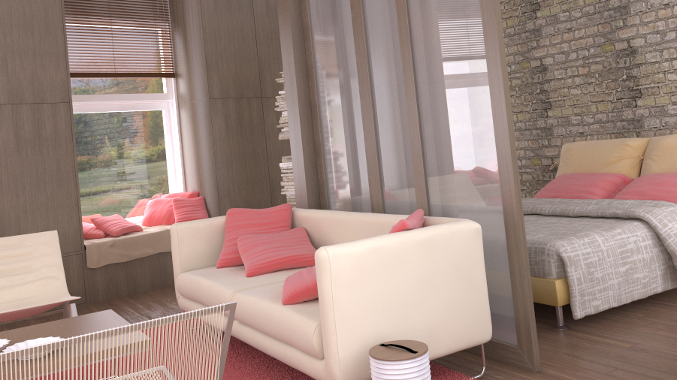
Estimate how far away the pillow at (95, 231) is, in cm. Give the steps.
Endpoints: (83, 235), (106, 235)
Real size ≈ 22.1 cm
Size in the image = 106 - 83 = 23 px
Focal length ≈ 670 px
Distance = focal length · real size / size in the image = 670 · 22.1 / 23 = 643.8 cm
